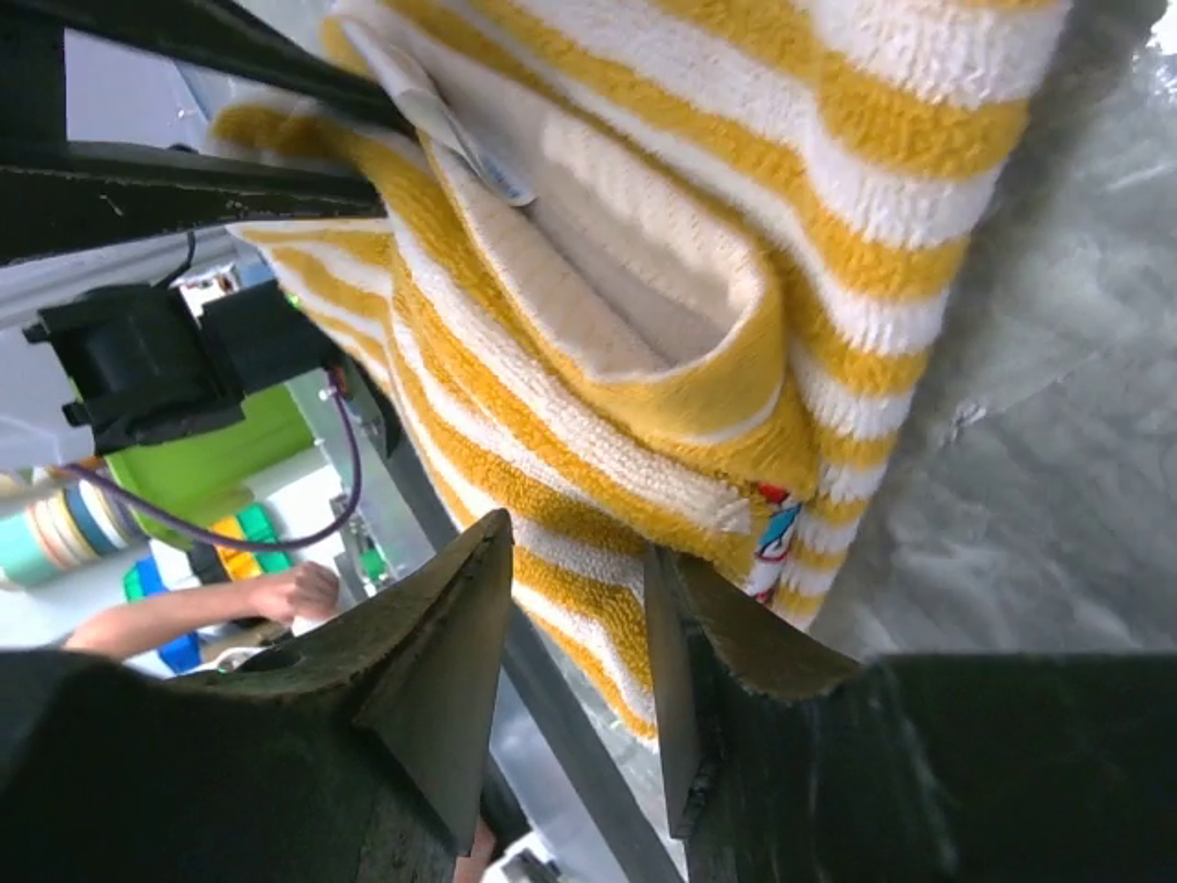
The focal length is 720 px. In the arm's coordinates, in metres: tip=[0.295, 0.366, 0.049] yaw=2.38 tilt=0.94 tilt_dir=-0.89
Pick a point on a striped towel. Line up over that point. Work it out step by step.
Striped towel: pixel (644, 321)
Going straight down, the gripper lands at: (577, 527)
Offset right in the picture ~ 0.005 m
Offset up in the picture ~ 0.049 m
Picture right, in the arm's axes = (cos(yaw), sin(yaw)) = (cos(2.38), sin(2.38)) = (-0.724, 0.690)
Picture up, in the arm's axes = (-sin(yaw), cos(yaw)) = (-0.690, -0.724)
Move = offset right * picture right + offset up * picture up = 0.005 * (-0.724, 0.690) + 0.049 * (-0.690, -0.724) = (-0.037, -0.032) m
New position = tip + move = (0.295, 0.366) + (-0.037, -0.032) = (0.258, 0.334) m
Distance to move = sqrt((-0.037)**2 + (-0.032)**2) = 0.049 m
Lined up before moving (within 0.02 m)? 0.049 >= 0.02, so no
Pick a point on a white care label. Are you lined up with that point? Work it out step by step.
White care label: pixel (401, 78)
Going straight down, the gripper lands at: (577, 527)
Offset right in the picture ~ -0.062 m
Offset up in the picture ~ 0.071 m
Picture right, in the arm's axes = (cos(yaw), sin(yaw)) = (cos(2.38), sin(2.38)) = (-0.724, 0.690)
Picture up, in the arm's axes = (-sin(yaw), cos(yaw)) = (-0.690, -0.724)
Move = offset right * picture right + offset up * picture up = -0.062 * (-0.724, 0.690) + 0.071 * (-0.690, -0.724) = (-0.004, -0.094) m
New position = tip + move = (0.295, 0.366) + (-0.004, -0.094) = (0.291, 0.272) m
Distance to move = sqrt((-0.004)**2 + (-0.094)**2) = 0.094 m
Lined up (within 0.02 m)? 0.094 >= 0.02, so no
